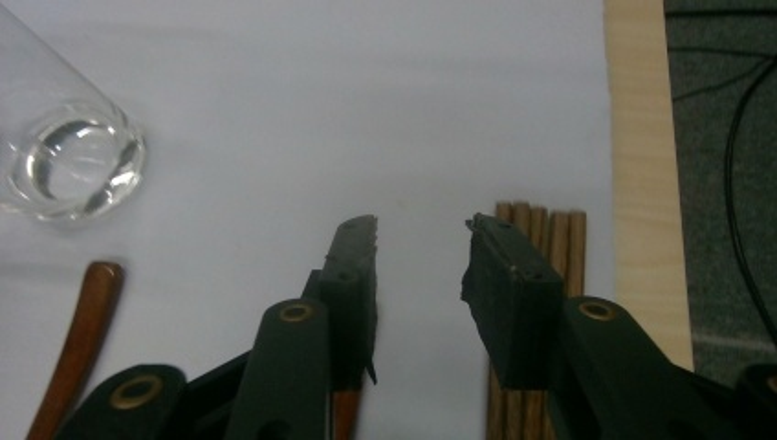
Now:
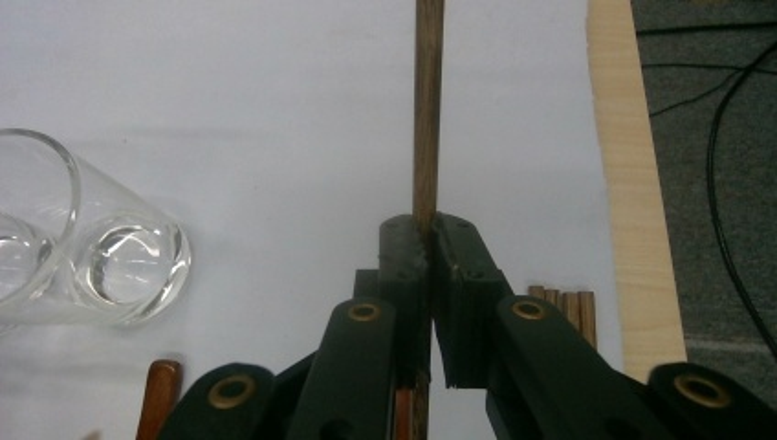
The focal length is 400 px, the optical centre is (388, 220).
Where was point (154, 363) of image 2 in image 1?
[93, 264]
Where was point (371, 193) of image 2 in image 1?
[346, 100]
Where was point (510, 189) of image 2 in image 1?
[501, 103]
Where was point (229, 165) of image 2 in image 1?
[196, 66]
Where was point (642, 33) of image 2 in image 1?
[669, 15]
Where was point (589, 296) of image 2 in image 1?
[580, 217]
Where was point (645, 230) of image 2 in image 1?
[652, 159]
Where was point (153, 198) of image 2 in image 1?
[110, 97]
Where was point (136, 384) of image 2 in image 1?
[71, 285]
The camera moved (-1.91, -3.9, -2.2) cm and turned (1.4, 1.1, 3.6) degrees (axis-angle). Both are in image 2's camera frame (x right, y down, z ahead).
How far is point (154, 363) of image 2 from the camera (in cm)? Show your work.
Match in image 1: (93, 264)
Lens distortion: small
With the camera's turn undone = (93, 264) rotated by (-1.4, -1.1, -3.6) degrees = (84, 294)
Parallax in x = 84 - 154 = -70 px
Pixels from centre = 84 - 388 = -304 px
Depth = (focal length × move right - pixels from centre × move ahead) / parallax = (400 × (-1.91) - (-304) × (-2.2)) / (-70) = (-764 - 668.8) / (-70) = -1432.8 / (-70) = 20.5 cm
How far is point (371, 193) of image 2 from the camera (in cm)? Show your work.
Match in image 1: (346, 100)
Lens distortion: small
With the camera's turn undone = (346, 100) rotated by (-1.4, -1.1, -3.6) degrees = (331, 113)
Parallax in y = 113 - 193 = -80 px
Pixels from centre = 113 - 220 = -107 px
Depth = (focal length × move down - pixels from centre × move ahead) / parallax = (400 × (-3.9) - (-107) × (-2.2)) / (-80) = (-1560 - 235.4) / (-80) = -1795.4 / (-80) = 22.4 cm
